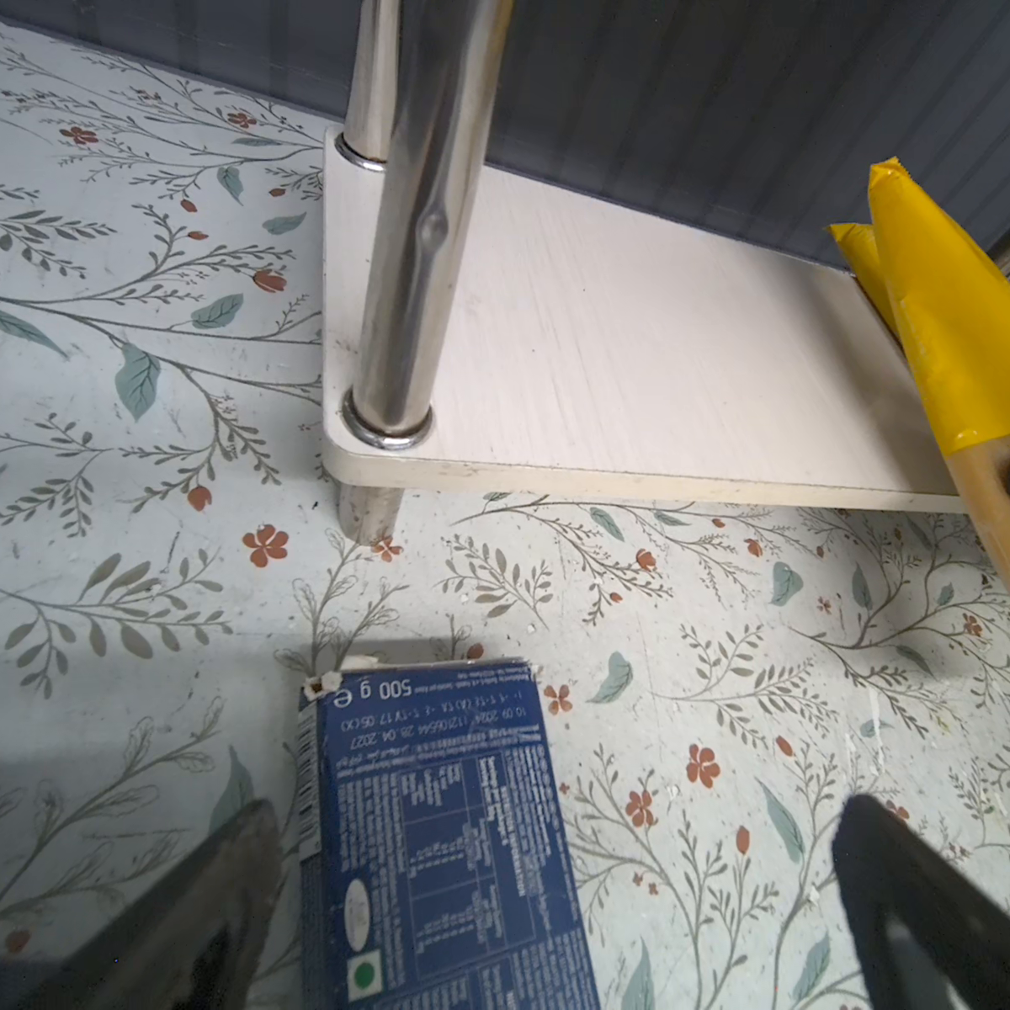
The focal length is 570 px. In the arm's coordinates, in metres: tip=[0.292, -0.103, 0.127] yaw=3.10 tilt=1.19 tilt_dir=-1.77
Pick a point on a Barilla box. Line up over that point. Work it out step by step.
Barilla box: pixel (442, 899)
Spot straight below the gripper: (451, 893)
Offset right in the picture ≈ -0.002 m
Offset up in the picture ≈ -0.001 m
Picture right, in the arm's axes = (cos(yaw), sin(yaw)) = (cos(3.10), sin(3.10)) = (-0.999, 0.042)
Picture up, in the arm's axes = (-sin(yaw), cos(yaw)) = (-0.042, -0.999)
Move = offset right × picture right + offset up × picture up = -0.002 × (-0.999, 0.042) + (-0.001) × (-0.042, -0.999) = (0.002, 0.001) m
Goal = tip + move = (0.292, -0.103) + (0.002, 0.001) = (0.294, -0.102) m
Distance to move = √(0.002² + 0.001²) = 0.002 m
Lined up before moving (within 0.02 m)? 0.002 < 0.02, so yes
